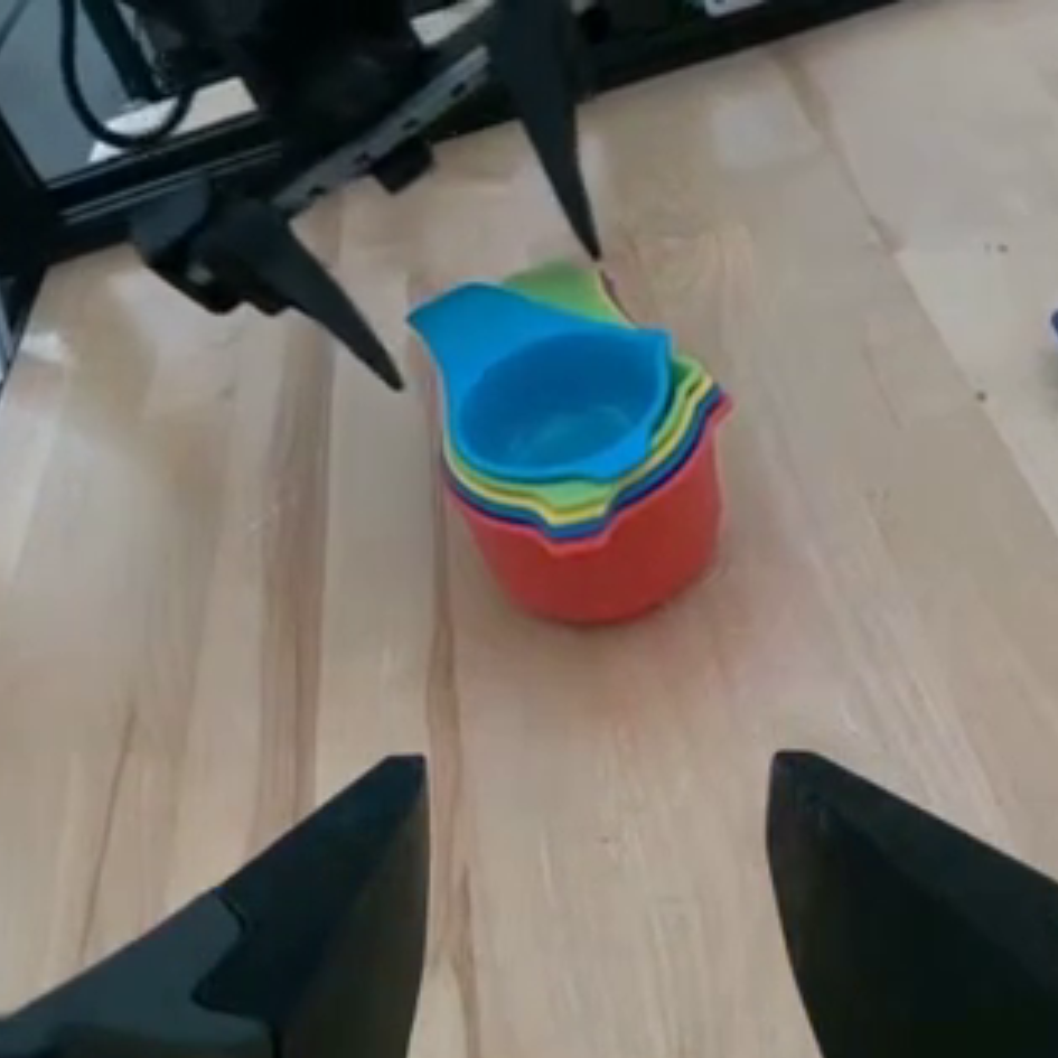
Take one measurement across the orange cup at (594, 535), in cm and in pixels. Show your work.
Physical span: about 7.3 cm
Endpoints: (490, 569), (720, 495)
Span in pixels = sqrt((720 - 490)^2 + (569 - 495)^2) = 242 px
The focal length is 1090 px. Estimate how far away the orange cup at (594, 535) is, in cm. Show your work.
Depth = focal length * physical span / span in pixels = 1090 * 7.3 / 242 = 32.9 cm
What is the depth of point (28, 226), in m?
0.609
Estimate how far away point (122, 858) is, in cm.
34.0
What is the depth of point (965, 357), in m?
0.375
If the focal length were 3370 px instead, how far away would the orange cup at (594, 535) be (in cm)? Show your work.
Depth = focal length * physical span / span in pixels = 3370 * 7.3 / 242 = 101.7 cm
